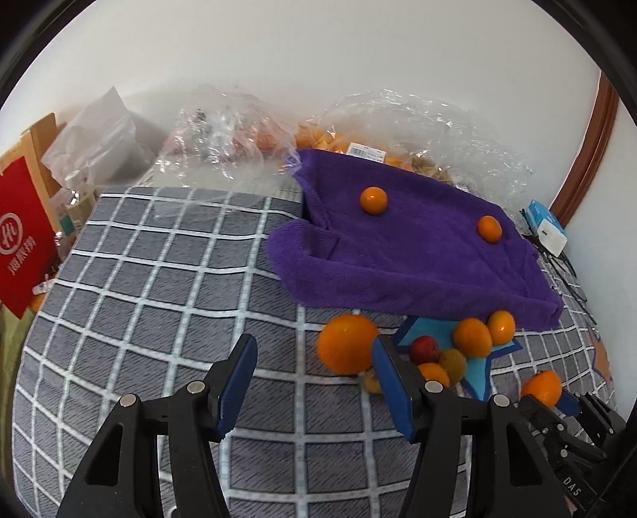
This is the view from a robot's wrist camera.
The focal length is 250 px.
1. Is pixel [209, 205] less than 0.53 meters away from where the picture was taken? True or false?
True
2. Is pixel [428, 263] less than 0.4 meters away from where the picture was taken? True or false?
True
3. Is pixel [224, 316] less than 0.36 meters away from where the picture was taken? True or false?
True
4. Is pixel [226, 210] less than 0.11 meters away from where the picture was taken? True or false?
False
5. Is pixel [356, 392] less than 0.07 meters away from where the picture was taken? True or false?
False
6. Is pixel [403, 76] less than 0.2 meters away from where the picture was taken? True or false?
False
